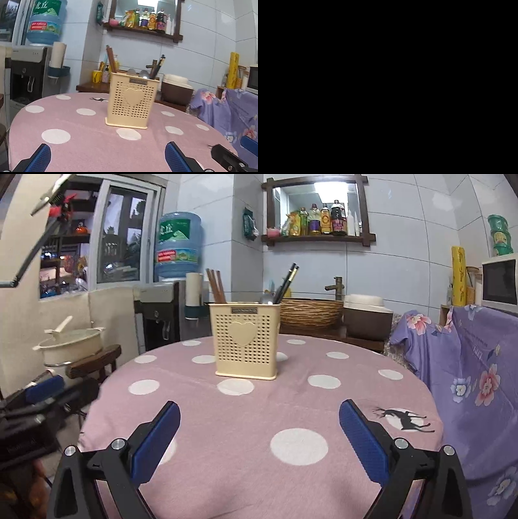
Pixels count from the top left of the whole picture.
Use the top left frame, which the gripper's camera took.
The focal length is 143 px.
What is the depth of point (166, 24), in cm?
108.0
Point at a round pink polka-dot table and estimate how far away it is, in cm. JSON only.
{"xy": [103, 156], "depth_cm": 27.1}
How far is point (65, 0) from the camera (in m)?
0.814
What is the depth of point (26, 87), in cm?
88.5
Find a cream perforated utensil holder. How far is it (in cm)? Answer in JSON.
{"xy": [132, 102], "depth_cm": 40.5}
